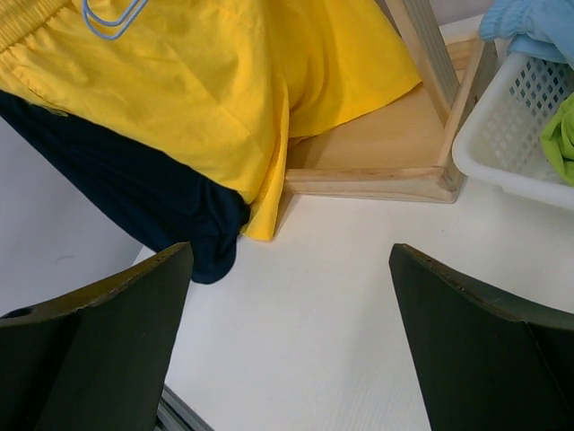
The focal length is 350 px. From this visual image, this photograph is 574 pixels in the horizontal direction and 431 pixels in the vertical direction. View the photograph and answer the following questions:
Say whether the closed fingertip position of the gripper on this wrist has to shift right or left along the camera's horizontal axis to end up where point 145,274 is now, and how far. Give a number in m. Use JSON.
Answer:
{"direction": "left", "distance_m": 0.044}

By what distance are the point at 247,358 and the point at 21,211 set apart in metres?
0.574

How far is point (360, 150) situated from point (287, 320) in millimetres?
268

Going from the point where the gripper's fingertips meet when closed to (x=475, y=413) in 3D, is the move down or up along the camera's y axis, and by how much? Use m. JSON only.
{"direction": "down", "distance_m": 0.029}

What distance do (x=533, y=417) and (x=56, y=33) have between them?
1.587 ft

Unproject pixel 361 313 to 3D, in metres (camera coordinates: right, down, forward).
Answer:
(0.080, 0.109, 0.398)

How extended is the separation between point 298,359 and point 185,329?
0.258m

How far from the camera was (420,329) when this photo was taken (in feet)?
0.385

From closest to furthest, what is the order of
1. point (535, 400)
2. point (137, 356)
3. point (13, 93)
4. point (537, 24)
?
point (535, 400)
point (137, 356)
point (537, 24)
point (13, 93)

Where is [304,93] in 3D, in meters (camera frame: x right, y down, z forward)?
(0.022, -0.201, 0.568)

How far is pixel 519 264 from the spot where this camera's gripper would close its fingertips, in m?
0.273

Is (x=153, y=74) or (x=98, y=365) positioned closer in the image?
(x=98, y=365)

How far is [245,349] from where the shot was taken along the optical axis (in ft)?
1.592

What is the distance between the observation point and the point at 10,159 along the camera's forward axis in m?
0.680

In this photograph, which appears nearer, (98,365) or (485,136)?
(98,365)

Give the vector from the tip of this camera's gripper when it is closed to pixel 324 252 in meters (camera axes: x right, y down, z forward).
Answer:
(0.046, 0.031, 0.330)

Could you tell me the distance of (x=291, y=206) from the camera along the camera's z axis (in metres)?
0.576

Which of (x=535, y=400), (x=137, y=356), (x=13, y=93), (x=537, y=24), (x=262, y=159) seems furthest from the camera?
(x=262, y=159)

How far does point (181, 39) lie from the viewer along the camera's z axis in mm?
445

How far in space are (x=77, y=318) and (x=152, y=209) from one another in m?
0.500

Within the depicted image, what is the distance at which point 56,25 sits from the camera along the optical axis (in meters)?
0.367

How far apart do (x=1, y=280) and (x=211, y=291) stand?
0.453 metres

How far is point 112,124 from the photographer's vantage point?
42.5 cm

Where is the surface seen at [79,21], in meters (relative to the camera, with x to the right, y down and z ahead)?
(-0.227, -0.210, 0.372)

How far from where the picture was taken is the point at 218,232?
0.593m

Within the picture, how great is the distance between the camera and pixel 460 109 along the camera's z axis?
0.395 metres
